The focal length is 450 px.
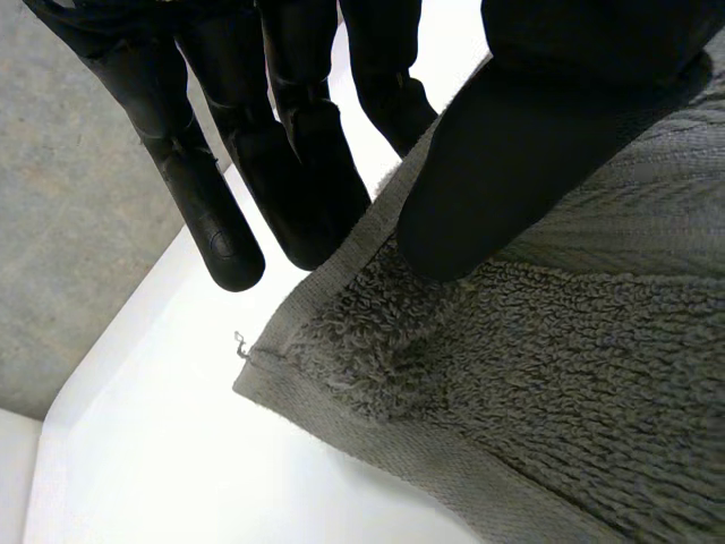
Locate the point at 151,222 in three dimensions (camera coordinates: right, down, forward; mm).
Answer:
(-272, -68, 568)

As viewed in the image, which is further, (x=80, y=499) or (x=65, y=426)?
(x=65, y=426)

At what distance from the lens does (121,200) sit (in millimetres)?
544

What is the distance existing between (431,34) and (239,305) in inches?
11.11

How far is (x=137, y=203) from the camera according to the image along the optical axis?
55.4 cm

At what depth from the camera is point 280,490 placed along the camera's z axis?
0.634ft

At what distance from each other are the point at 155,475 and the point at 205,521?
8.0cm

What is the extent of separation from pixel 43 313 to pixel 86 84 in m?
0.274

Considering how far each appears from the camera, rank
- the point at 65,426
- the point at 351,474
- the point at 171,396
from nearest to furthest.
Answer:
1. the point at 351,474
2. the point at 171,396
3. the point at 65,426

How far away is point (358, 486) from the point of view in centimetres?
16.7

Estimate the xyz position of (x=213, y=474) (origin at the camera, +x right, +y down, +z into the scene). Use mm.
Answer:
(-79, 105, 234)

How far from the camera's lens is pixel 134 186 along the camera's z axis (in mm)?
547

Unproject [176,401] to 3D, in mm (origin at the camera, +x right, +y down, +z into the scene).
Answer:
(-132, 89, 311)

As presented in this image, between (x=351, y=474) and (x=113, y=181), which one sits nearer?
(x=351, y=474)

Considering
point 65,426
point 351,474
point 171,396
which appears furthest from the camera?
point 65,426

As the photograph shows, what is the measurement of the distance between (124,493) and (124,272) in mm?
346

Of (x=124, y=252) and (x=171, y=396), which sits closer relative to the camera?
(x=171, y=396)

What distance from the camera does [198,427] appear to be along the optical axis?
0.270m

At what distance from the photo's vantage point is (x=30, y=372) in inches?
21.29

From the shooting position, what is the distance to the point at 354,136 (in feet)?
1.225

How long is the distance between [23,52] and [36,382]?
0.380 meters

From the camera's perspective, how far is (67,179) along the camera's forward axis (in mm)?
511

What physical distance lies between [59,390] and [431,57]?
0.583 metres
